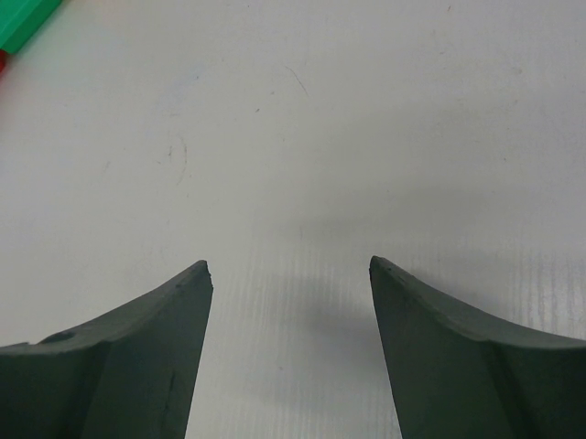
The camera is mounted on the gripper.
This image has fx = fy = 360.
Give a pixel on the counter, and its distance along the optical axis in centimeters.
(385, 101), 22.0 centimetres
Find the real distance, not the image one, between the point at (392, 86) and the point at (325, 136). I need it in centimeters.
5.1
